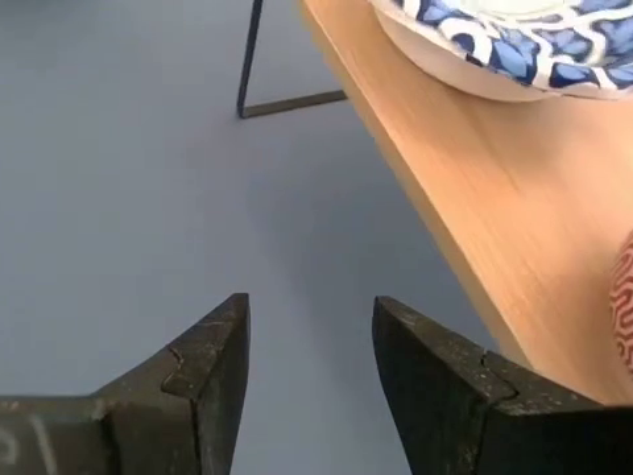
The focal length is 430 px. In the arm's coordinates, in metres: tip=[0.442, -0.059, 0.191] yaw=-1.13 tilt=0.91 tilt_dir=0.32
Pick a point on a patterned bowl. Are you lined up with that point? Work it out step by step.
Patterned bowl: at (442, 31)
Spot straight below the gripper: (239, 423)
Offset right in the image ≈ 0.062 m
Offset up in the image ≈ 0.130 m
Image right, in the arm's axes = (cos(yaw), sin(yaw)) = (cos(-1.13), sin(-1.13)) = (0.427, -0.904)
Image up, in the arm's axes = (-sin(yaw), cos(yaw)) = (0.904, 0.427)
Move = offset right * image right + offset up * image up = 0.062 * (0.427, -0.904) + 0.130 * (0.904, 0.427) = (0.144, -0.001) m
New position = tip + move = (0.442, -0.059) + (0.144, -0.001) = (0.586, -0.060) m
Length of the move = sqrt(0.144^2 + (-0.001)^2) = 0.144 m
Lined up (within 0.02 m)? 0.144 >= 0.02, so no
